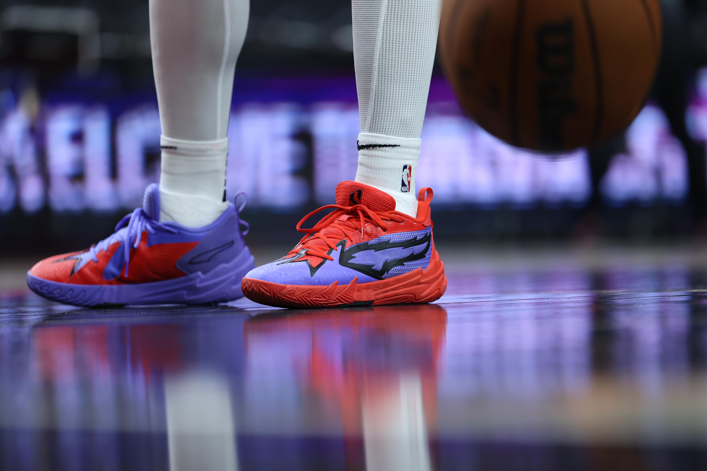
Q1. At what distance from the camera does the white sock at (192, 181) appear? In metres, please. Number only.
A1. 1.38

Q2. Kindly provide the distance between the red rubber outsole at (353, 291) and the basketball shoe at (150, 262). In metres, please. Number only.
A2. 0.31

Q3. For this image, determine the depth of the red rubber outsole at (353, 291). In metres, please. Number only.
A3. 1.21

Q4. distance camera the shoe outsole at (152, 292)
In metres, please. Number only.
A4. 1.35

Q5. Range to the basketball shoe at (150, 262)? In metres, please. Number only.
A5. 1.34

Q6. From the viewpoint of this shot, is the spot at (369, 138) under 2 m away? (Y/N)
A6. Y

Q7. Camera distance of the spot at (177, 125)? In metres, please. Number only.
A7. 1.38

